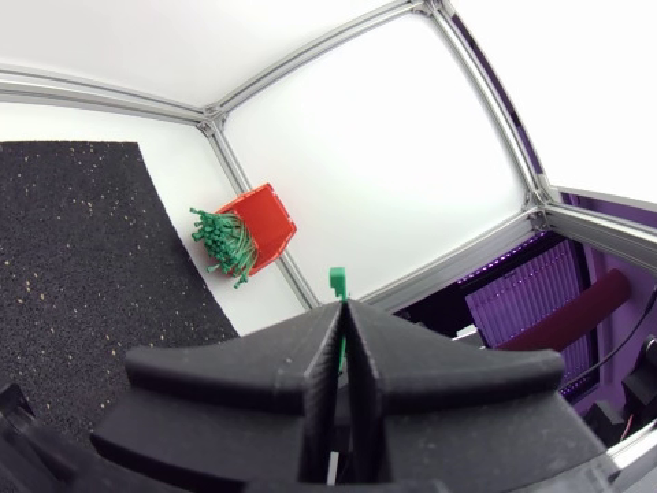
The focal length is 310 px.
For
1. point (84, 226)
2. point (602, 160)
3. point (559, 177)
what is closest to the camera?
point (84, 226)

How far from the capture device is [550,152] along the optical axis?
0.599 metres

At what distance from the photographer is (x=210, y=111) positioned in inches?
31.27

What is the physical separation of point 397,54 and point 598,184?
2.054ft

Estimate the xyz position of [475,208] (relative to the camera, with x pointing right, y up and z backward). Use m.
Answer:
(0.422, 0.103, -0.815)

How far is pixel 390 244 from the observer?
875 millimetres

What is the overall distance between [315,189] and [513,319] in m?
2.702

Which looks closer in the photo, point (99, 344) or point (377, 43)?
point (99, 344)

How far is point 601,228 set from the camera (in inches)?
18.36

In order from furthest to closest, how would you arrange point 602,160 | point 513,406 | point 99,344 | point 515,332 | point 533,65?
point 515,332 → point 533,65 → point 602,160 → point 99,344 → point 513,406

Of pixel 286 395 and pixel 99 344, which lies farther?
pixel 99 344

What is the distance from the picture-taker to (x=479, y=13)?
0.512 m

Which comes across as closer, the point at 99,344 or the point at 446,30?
the point at 99,344

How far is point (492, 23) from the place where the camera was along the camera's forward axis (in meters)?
0.503

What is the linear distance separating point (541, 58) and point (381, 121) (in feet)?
1.514

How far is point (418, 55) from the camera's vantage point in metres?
0.724

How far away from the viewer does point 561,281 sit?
2426 mm

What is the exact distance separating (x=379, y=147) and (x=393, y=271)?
360 millimetres

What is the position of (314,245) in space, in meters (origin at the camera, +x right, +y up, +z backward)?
(-0.042, 0.002, -0.906)

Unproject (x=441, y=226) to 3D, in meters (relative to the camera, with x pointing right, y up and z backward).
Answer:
(0.321, 0.054, -0.842)

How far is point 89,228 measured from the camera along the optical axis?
1.096 ft

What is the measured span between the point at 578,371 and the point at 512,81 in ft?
12.553

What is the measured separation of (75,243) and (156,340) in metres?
0.171
